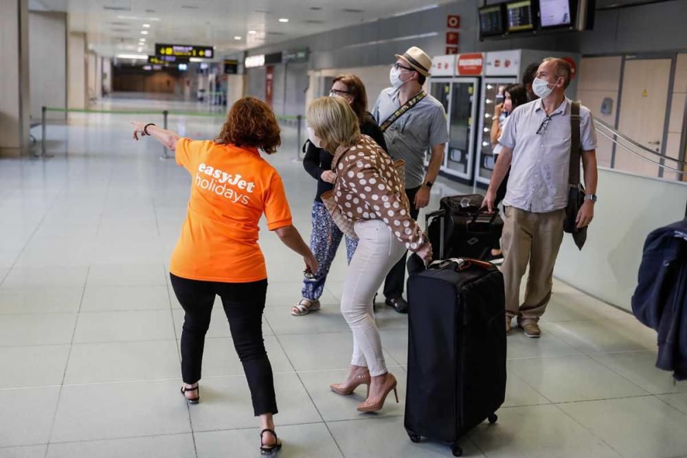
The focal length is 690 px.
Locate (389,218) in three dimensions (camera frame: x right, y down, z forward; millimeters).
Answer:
(186, -45, 2814)

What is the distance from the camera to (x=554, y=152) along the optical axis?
13.2 feet

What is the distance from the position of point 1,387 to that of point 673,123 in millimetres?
8259

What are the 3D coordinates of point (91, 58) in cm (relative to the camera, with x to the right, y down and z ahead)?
(-1838, -1249, 5053)

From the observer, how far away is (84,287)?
4910mm

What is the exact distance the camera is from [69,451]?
8.87ft

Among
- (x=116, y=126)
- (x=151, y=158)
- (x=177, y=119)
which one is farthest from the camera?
(x=177, y=119)

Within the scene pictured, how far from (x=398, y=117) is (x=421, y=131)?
0.57 ft

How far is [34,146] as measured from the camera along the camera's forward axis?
14.3 meters

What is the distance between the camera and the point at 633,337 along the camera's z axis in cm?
437

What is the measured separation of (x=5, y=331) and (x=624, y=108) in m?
8.40

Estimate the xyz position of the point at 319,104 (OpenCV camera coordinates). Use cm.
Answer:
(-10, -52, 288)

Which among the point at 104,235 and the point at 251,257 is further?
the point at 104,235

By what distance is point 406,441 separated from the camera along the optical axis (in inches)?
114

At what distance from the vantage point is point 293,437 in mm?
2904

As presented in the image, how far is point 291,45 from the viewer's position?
94.0 feet

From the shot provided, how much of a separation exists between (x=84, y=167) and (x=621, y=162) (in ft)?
27.6

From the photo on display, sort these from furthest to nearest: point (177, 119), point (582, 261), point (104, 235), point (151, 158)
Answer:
point (177, 119) > point (151, 158) > point (104, 235) > point (582, 261)

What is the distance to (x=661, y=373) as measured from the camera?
3783mm

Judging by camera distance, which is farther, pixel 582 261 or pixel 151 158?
pixel 151 158

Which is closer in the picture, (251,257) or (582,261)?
(251,257)

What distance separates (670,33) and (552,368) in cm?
651

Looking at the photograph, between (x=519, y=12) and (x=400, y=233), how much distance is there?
875 cm
